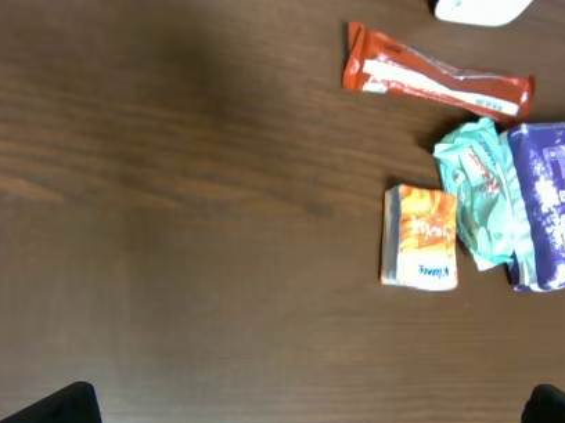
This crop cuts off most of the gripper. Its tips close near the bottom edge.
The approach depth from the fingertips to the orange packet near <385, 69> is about 30.3 cm.
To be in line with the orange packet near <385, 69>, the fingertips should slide 5.7 cm right.
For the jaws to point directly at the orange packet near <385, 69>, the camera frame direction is up.
